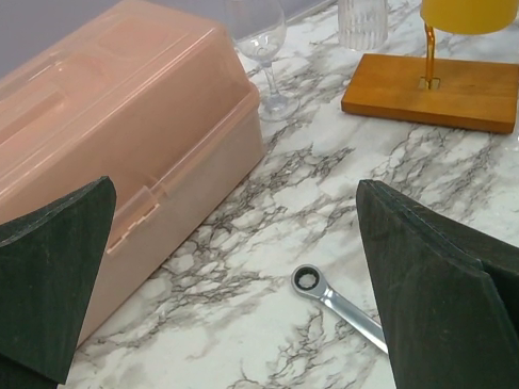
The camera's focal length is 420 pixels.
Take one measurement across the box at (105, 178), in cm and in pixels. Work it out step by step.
Physical size ~ 26.5 cm
Edges: (5, 78), (175, 248)
Size in pixels = sqrt((175 - 5)**2 + (248 - 78)**2) = 240 px
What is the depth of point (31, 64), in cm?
46.0
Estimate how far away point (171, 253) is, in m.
0.492
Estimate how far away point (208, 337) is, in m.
0.423
